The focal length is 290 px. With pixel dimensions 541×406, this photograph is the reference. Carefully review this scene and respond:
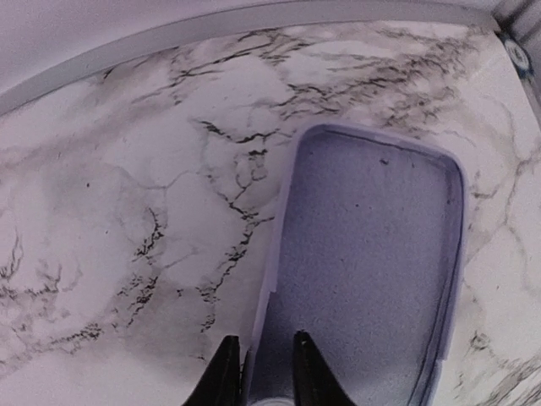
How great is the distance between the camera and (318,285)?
10.2 centimetres

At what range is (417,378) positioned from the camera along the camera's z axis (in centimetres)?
9.5

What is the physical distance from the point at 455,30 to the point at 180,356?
0.720ft

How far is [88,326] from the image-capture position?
0.099 meters

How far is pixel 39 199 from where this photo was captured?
0.108 metres

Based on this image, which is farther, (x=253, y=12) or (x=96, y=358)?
(x=253, y=12)

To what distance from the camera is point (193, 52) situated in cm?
12.0

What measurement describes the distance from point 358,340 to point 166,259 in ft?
0.260

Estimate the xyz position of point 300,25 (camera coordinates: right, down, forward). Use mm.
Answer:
(18, -84, 123)

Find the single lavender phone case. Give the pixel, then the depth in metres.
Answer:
(372, 271), 0.103 metres

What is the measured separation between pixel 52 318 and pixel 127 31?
0.473 feet

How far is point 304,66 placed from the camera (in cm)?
11.8

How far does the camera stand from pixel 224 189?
109mm

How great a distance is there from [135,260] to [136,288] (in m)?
0.011

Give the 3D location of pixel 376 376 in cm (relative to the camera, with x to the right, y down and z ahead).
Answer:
(4.5, 7.0, 9.6)

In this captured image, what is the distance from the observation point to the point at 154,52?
0.394 ft

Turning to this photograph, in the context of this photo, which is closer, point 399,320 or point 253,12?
point 399,320
